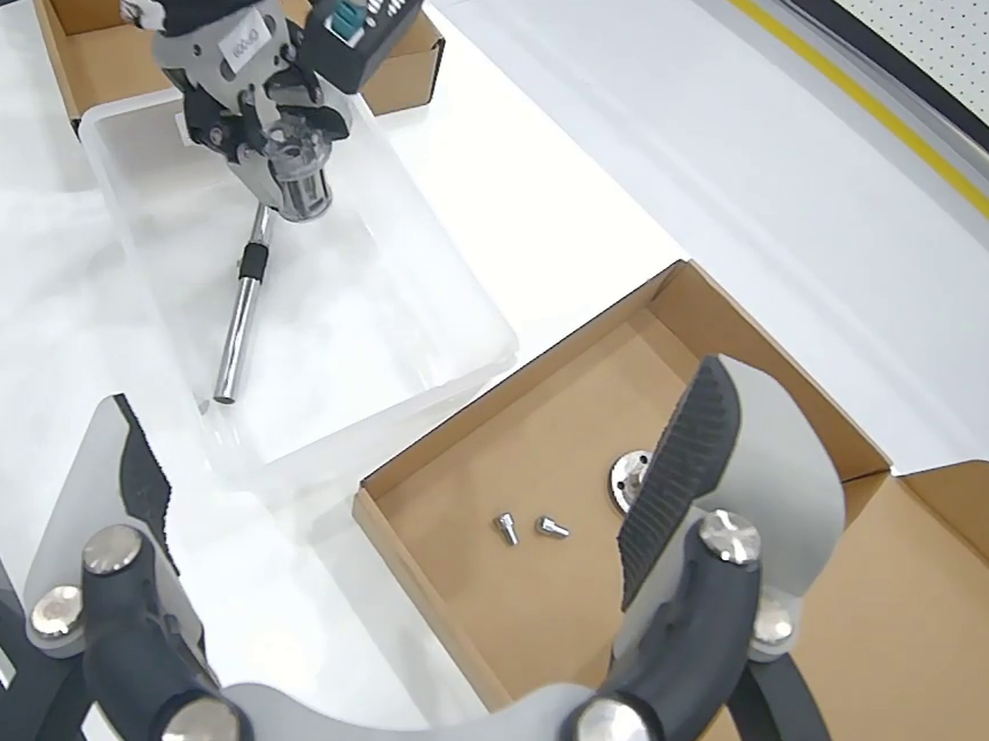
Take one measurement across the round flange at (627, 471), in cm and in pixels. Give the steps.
Physical size ≈ 4.2 cm
Endpoints: (616, 503), (635, 450)
Size in the image = √((635 − 616)² + (503 − 450)²) = 56 px
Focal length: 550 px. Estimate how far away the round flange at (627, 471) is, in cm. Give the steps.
Distance from the camera = focal length × physical size ÷ size in the image = 550 × 4.2 ÷ 56 = 41.2 cm
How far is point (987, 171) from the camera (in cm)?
160.1
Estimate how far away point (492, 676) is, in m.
0.272
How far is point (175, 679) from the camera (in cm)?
6.5
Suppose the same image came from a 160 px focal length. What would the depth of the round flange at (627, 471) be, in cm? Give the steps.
Distance from the camera = focal length × physical size ÷ size in the image = 160 × 4.2 ÷ 56 = 12.0 cm
